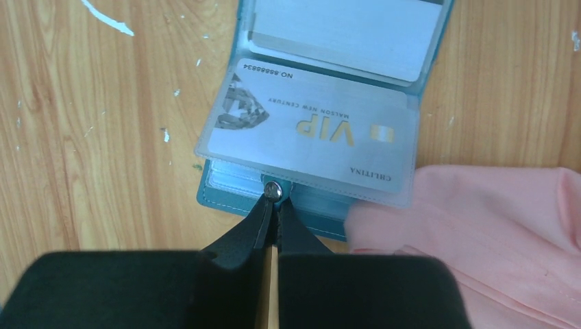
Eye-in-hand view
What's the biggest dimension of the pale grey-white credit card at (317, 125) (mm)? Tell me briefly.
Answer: I'd say 88 mm.
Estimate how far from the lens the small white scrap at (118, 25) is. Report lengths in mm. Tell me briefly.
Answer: I'd estimate 162 mm.
